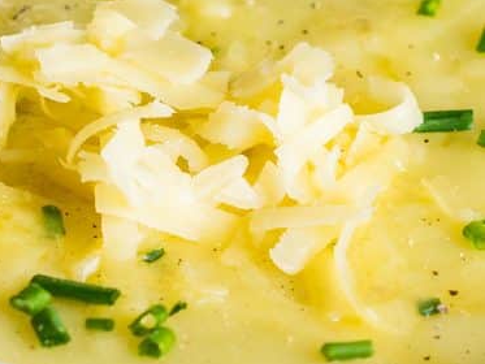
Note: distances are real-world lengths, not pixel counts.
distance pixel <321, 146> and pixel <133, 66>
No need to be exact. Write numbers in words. one inch
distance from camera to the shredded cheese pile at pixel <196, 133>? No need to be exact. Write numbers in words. thirteen inches
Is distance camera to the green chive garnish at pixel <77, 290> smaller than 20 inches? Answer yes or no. yes
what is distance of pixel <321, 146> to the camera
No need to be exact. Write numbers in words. thirteen inches
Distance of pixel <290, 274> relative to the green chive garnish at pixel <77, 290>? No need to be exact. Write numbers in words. one inch
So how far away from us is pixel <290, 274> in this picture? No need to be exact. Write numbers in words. twelve inches
